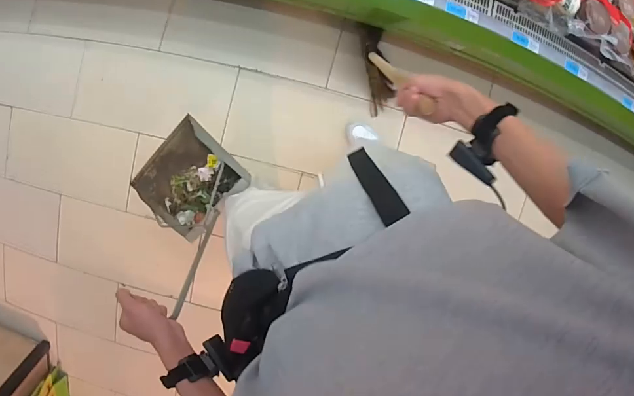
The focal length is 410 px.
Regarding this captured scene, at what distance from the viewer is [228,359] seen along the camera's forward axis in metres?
0.544

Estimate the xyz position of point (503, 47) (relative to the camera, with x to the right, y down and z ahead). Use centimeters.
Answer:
(53.6, -43.2, 101.5)

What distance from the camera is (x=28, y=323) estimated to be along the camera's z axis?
4.929ft

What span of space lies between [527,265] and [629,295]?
0.075 metres

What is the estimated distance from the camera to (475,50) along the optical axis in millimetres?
1089

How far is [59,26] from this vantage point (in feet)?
4.135

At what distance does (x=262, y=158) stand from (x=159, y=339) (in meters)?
0.940

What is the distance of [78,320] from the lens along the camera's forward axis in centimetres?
150.6

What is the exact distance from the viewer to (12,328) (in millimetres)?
1481

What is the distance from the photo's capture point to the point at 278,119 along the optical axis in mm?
1357

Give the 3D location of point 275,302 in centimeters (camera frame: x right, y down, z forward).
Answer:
(-4.7, 11.8, 44.5)

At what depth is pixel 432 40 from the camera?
1.149 m

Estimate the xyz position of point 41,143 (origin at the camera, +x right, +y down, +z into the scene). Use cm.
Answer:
(-110.5, -22.9, 134.6)

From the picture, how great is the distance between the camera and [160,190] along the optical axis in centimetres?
110.7
